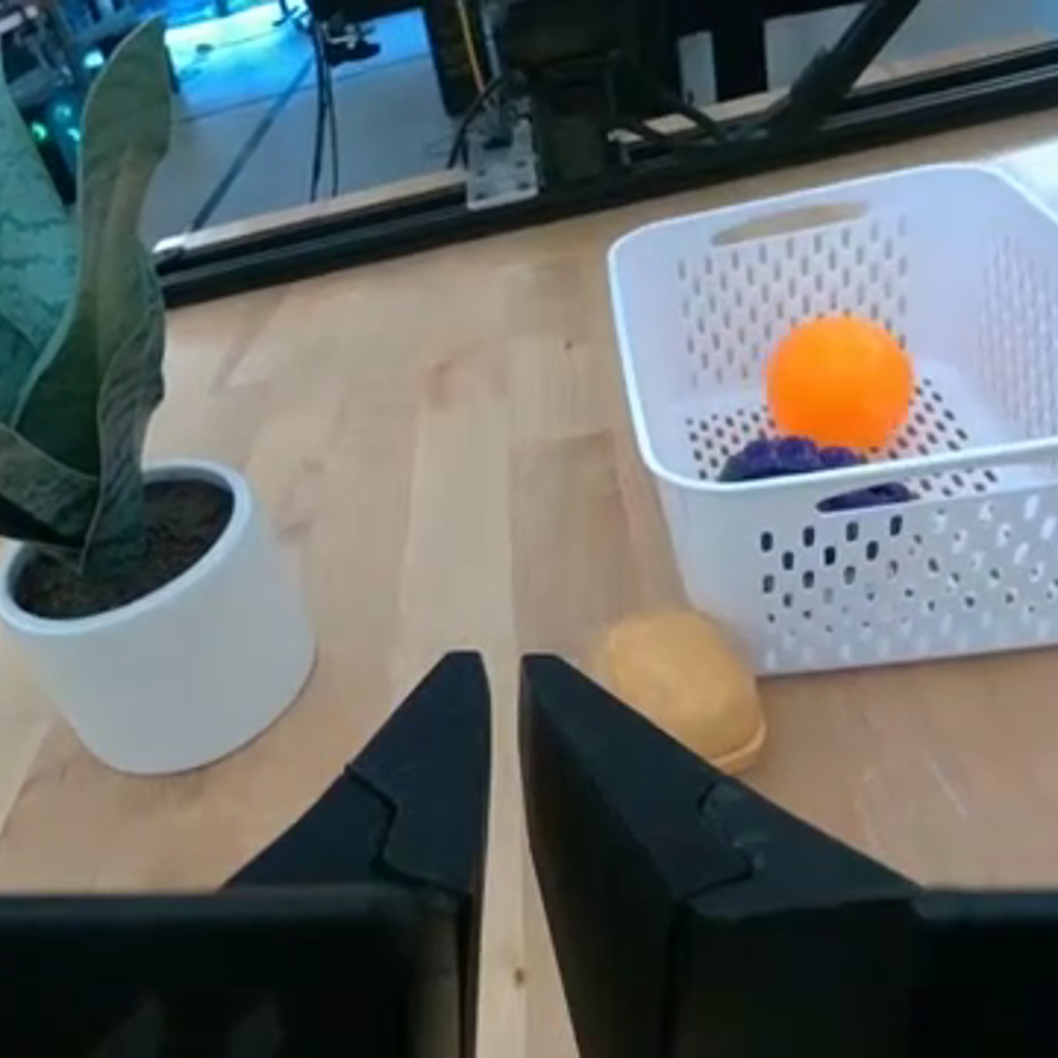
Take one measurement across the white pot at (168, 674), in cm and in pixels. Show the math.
Real size ≈ 9.5 cm
Opposite edges: (45, 690), (286, 556)
Apparent size = √((286 - 45)² + (690 - 556)²) = 276 px
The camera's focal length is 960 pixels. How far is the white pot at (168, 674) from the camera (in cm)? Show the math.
Depth = focal length · real size / apparent size = 960 · 9.5 / 276 = 33.0 cm
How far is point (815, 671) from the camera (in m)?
0.301
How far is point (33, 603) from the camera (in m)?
0.323
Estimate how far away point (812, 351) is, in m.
0.360
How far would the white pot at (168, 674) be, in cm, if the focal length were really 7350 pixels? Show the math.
Depth = focal length · real size / apparent size = 7350 · 9.5 / 276 = 253.0 cm
